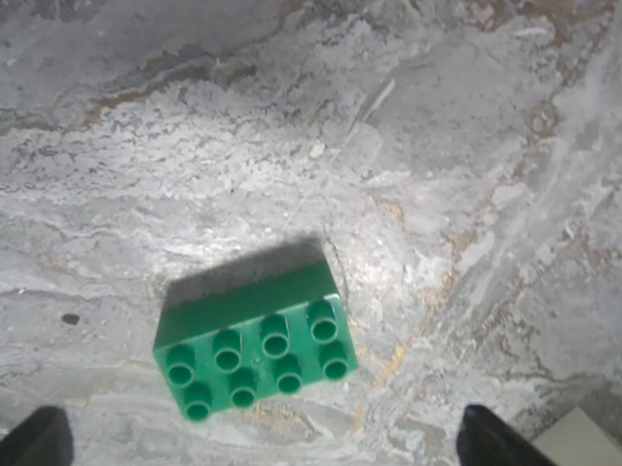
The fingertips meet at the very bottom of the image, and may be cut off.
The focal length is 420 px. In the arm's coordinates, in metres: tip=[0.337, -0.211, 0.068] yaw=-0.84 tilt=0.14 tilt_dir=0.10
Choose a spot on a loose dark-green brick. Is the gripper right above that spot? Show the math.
Loose dark-green brick: pixel (256, 348)
Going straight down, the gripper lands at: (254, 318)
Error right in the image ≈ 0.000 m
Error up in the image ≈ -0.011 m
Image right, in the arm's axes = (cos(yaw), sin(yaw)) = (cos(-0.84), sin(-0.84)) = (0.667, -0.745)
Image up, in the arm's axes = (-sin(yaw), cos(yaw)) = (0.745, 0.667)
Move = error right * image right + error up * image up = 0.000 * (0.667, -0.745) + (-0.011) * (0.745, 0.667) = (-0.008, -0.007) m
Target = tip + move = (0.337, -0.211) + (-0.008, -0.007) = (0.329, -0.218) m
Length of the move = sqrt((-0.008)^2 + (-0.007)^2) = 0.011 m
Lined up (within 0.02 m)? 0.011 < 0.02, so yes
